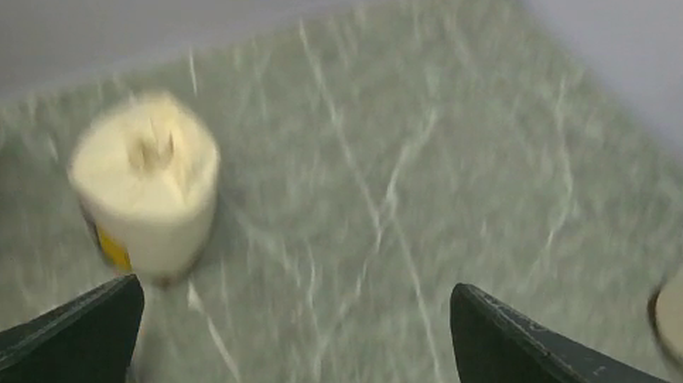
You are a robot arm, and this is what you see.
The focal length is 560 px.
In the gripper's forward direction, the gap from the tips to the white paper-wrapped roll at pixel (144, 164) measures 0.226 m.
Relative to my fingers, the white paper-wrapped roll at pixel (144, 164) is on my left.
